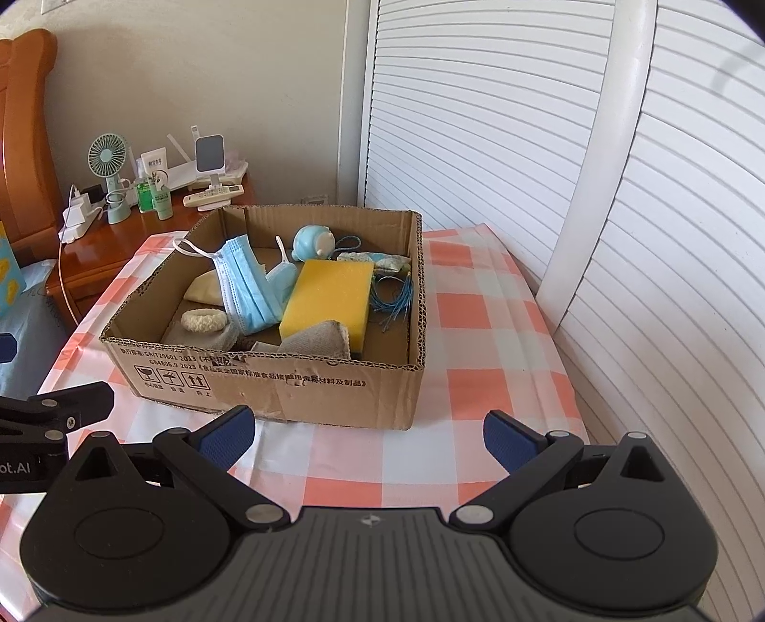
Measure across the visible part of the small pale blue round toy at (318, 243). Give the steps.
True size ≈ 4.6 cm
Opposite edges: (293, 243), (334, 243)
Size in the image = 334 - 293 = 41 px
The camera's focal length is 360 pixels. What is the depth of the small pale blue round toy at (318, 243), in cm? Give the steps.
Distance = focal length × true size / size in the image = 360 × 4.6 / 41 = 40.4 cm
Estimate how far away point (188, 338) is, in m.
0.282
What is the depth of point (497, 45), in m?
0.376
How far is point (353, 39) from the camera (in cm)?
71.4
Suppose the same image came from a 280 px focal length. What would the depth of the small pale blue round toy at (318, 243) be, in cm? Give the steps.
Distance = focal length × true size / size in the image = 280 × 4.6 / 41 = 31.4 cm
